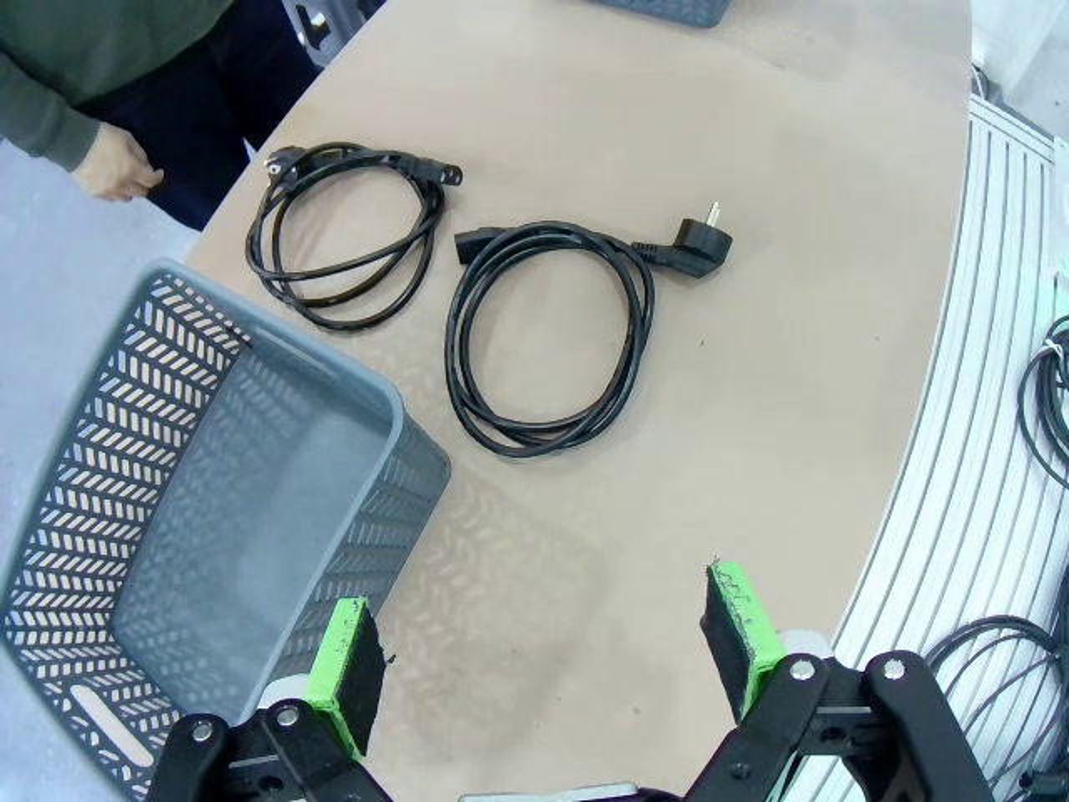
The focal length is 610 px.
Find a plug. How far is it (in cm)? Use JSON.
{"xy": [699, 249], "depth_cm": 38.5}
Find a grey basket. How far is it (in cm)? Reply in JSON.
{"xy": [243, 480], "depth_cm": 41.3}
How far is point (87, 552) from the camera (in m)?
0.36
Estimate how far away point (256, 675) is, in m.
0.38
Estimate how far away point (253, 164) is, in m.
0.49
